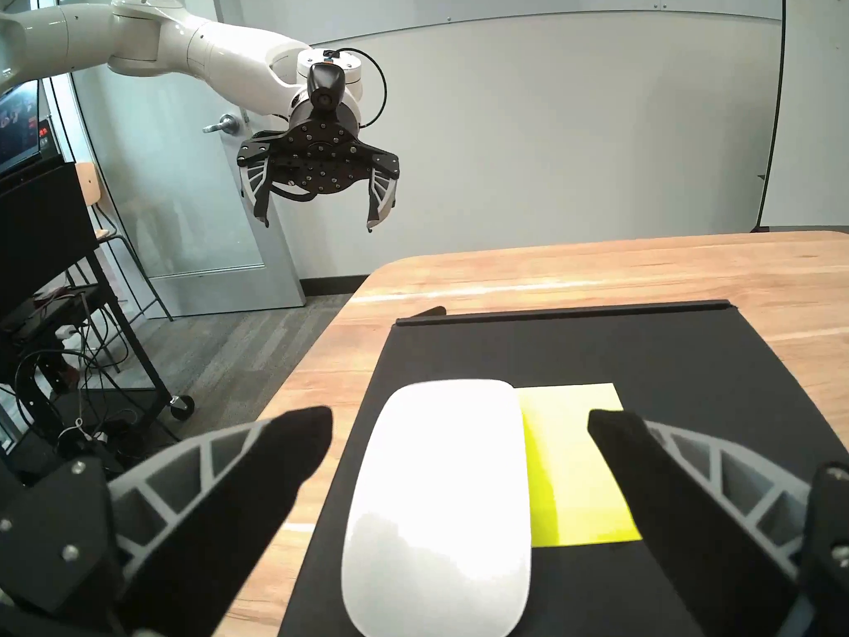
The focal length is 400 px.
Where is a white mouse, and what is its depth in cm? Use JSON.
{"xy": [435, 553], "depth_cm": 11.4}
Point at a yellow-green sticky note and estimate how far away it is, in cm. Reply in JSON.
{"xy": [579, 507], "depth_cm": 13.4}
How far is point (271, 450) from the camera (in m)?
0.081
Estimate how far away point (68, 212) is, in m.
0.980
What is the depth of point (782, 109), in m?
1.374
